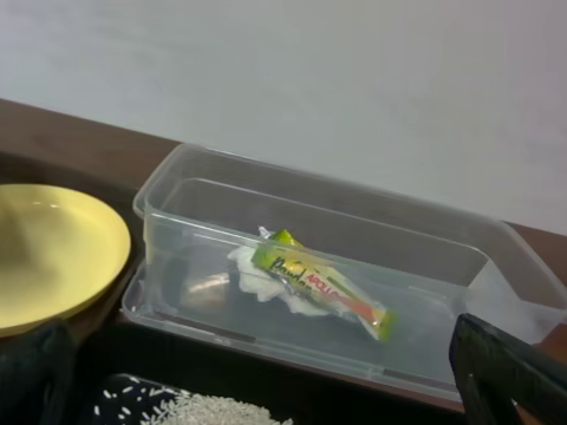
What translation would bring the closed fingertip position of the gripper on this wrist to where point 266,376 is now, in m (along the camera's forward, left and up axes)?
(0.155, 0.004, -0.072)

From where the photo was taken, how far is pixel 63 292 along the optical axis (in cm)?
29.1

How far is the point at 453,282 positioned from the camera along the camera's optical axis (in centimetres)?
40.1

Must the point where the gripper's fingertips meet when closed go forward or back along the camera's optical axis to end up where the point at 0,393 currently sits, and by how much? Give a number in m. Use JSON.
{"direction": "back", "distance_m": 0.027}

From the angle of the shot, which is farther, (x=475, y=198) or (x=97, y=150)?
(x=475, y=198)

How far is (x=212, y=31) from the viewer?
0.53 m

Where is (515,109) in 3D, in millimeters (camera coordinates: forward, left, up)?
(561, -325, 145)

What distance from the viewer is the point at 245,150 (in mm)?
612

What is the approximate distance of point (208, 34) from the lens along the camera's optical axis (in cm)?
53.1

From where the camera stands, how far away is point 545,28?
510mm

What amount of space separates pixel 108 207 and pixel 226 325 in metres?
0.18

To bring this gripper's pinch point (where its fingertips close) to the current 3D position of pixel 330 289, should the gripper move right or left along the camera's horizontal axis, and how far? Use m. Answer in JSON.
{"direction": "right", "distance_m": 0.047}

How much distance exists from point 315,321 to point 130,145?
393 mm

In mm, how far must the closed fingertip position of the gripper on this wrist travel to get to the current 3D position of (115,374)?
201

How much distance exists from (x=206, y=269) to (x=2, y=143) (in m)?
0.37

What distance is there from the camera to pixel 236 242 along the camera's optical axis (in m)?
0.29

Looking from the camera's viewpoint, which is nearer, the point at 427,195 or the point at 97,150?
the point at 97,150

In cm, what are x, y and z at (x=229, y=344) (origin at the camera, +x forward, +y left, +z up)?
(29.5, 4.2, -10.2)

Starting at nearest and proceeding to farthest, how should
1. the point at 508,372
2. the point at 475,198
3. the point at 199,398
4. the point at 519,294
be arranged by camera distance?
the point at 508,372 < the point at 199,398 < the point at 519,294 < the point at 475,198

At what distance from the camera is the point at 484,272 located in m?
0.38

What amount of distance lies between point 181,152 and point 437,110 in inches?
15.76

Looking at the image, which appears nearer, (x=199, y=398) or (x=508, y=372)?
(x=508, y=372)

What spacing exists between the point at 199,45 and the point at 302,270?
0.38 meters

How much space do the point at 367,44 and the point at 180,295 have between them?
41.8 cm

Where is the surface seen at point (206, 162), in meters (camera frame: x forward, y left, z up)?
(0.350, 0.072, 0.046)

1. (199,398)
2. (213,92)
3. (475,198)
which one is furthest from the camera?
(475,198)

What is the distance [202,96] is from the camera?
573 millimetres
